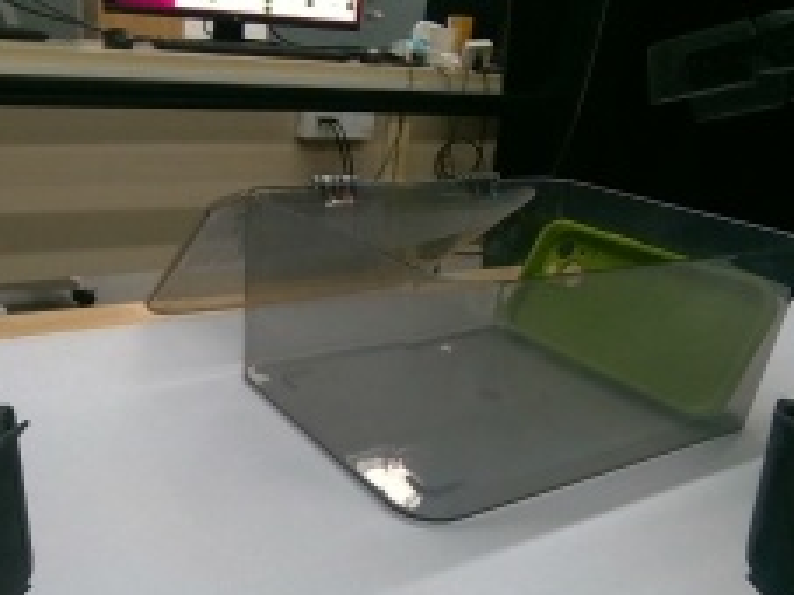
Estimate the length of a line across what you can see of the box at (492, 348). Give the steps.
Physical size: about 25.4 cm
Opposite edges: (245, 359), (772, 336)
Size in pixels = sqrt((772 - 245)^2 + (359 - 336)^2) = 528 px
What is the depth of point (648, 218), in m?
0.428
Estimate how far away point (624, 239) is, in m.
0.434
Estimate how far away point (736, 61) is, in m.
0.301
